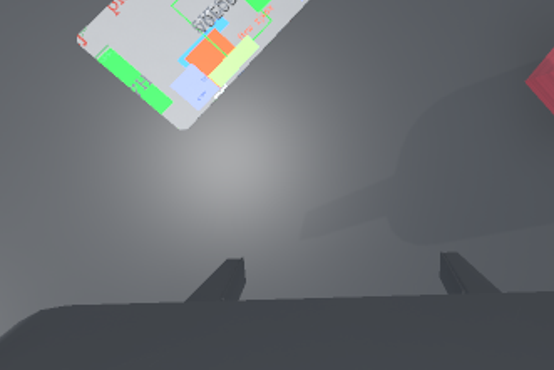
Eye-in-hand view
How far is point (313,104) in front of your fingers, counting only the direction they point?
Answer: Point (313,104) is 4.7 cm ahead.
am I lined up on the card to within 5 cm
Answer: no
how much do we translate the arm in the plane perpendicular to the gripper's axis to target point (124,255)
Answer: The offset is 8.8 cm left and 0.0 cm up.
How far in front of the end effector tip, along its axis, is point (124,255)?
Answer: I'd say 1.2 cm.
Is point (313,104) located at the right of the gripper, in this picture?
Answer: no
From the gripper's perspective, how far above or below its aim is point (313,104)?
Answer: Nudge it 5.7 cm up.
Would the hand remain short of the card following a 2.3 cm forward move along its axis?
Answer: yes
